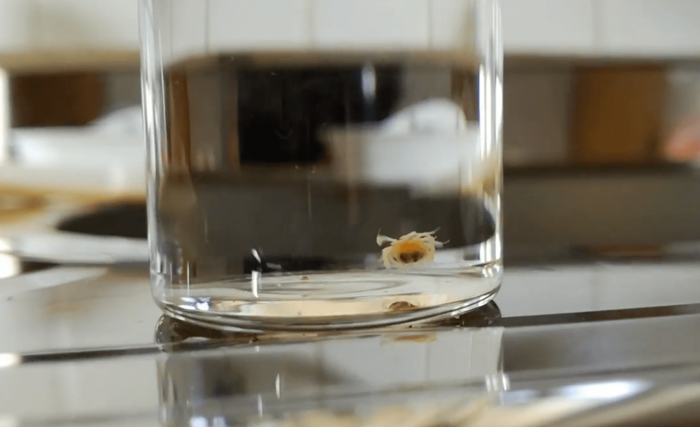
Do you think the surface at [589, 125] or the thick glass bottom is closer to the camera? Use a full sentence.
Checking the surface at [589, 125] against the thick glass bottom, the one with less depth is the thick glass bottom.
Please give distance of the surface at [589, 125] from the thick glass bottom near [331, 299]. Use a full sentence.
As the crow flies, the surface at [589, 125] to the thick glass bottom near [331, 299] is 131 mm.
When you look at this picture and think about how far things are from the camera, which would you say is nearer, the surface at [397, 321] or the surface at [272, 177]? Use a full sentence.
Of the surface at [397, 321] and the surface at [272, 177], the one in front from the camera's view is the surface at [397, 321].
the depth at the surface at [33, 27]? Tell me briefly.
The depth of the surface at [33, 27] is 294 mm.
